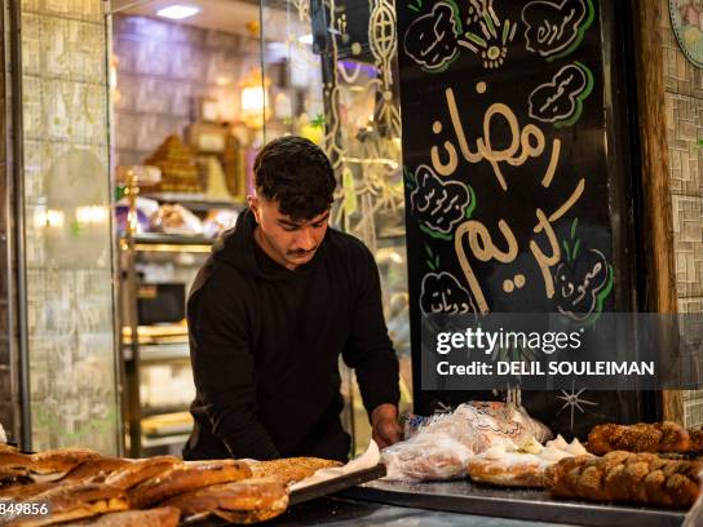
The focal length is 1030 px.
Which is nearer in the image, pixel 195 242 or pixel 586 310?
pixel 586 310

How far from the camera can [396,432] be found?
9.66 ft

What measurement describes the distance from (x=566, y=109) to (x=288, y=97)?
1.81m

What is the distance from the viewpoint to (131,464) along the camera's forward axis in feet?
6.46

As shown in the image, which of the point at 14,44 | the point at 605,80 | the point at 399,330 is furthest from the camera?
the point at 14,44

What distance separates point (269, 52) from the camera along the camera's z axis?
4128mm

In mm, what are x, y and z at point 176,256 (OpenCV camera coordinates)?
(-1266, -51, 7479)

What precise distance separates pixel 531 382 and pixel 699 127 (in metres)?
0.88

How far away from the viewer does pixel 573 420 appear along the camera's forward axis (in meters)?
2.97

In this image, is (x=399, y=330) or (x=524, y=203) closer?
(x=524, y=203)

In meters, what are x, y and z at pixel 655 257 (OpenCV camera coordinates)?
(0.84, -0.02, 2.85)

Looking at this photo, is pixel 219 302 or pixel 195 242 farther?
pixel 195 242

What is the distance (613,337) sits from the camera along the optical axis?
9.48 ft

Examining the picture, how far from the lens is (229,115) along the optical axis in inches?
351

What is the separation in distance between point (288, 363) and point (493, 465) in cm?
116

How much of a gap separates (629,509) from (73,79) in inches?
161

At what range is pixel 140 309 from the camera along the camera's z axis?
7.04 m

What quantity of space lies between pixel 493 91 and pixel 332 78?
905 mm

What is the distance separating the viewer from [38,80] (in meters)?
5.07

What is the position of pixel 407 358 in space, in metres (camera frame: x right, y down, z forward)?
(0.20, 0.33, 3.59)

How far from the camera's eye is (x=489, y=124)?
3157 mm

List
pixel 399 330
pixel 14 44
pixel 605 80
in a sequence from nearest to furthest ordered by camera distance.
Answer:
pixel 605 80 → pixel 399 330 → pixel 14 44

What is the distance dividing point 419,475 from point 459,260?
3.60 feet
